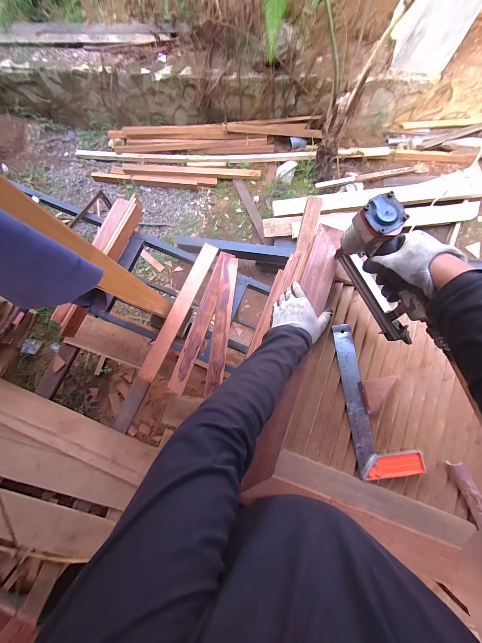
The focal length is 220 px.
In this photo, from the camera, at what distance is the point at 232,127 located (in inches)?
81.12

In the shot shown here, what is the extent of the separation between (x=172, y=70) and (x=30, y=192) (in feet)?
5.708

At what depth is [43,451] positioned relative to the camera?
1.190 metres

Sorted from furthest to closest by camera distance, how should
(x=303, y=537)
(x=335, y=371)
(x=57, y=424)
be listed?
1. (x=57, y=424)
2. (x=335, y=371)
3. (x=303, y=537)

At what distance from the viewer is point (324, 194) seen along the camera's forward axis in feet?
6.984

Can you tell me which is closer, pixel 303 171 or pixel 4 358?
pixel 4 358

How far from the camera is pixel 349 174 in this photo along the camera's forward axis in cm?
204.1

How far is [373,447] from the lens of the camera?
1.454 ft

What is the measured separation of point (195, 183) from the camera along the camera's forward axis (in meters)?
2.130

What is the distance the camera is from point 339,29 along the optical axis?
1738 mm

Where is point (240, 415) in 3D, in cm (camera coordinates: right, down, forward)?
(0.0, 11.7, 27.5)

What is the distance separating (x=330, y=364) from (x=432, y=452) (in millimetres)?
263

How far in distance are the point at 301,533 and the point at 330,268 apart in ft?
1.461

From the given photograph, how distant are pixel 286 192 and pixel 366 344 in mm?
2140

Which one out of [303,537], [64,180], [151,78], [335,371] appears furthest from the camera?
[64,180]

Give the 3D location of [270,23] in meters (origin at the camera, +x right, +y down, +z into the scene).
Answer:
(0.203, -2.067, 1.533)

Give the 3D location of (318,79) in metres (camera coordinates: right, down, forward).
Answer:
(0.631, -1.984, 1.810)

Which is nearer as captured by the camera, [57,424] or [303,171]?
[57,424]

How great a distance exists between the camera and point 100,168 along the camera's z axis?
2133 millimetres

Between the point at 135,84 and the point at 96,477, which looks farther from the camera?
the point at 135,84

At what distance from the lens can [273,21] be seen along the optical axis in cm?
153.2

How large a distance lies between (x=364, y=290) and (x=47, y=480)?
177.4cm

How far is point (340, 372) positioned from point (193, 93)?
2.575 m
